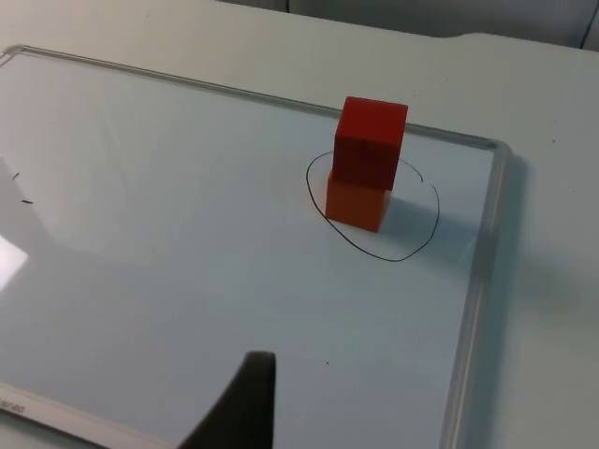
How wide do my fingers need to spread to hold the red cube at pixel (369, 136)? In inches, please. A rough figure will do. 2 in
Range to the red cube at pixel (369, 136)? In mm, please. 425 mm
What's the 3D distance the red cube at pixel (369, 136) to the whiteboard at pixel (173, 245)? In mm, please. 192 mm
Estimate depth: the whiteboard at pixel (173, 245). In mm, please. 492 mm
